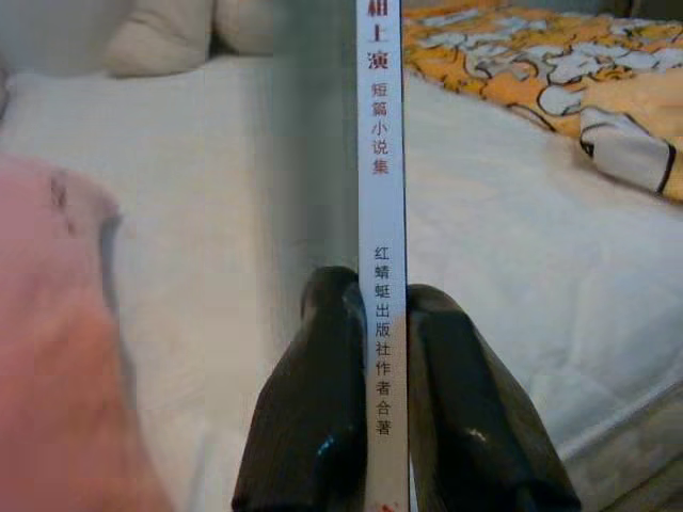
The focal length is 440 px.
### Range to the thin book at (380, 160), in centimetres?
8.5 centimetres.

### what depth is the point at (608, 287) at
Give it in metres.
0.405 metres.

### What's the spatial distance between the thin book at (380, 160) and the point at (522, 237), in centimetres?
41.1 centimetres.

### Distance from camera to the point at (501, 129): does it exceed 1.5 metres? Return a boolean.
False

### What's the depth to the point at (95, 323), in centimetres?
26.7 centimetres.

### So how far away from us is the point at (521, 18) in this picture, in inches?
50.8 inches.

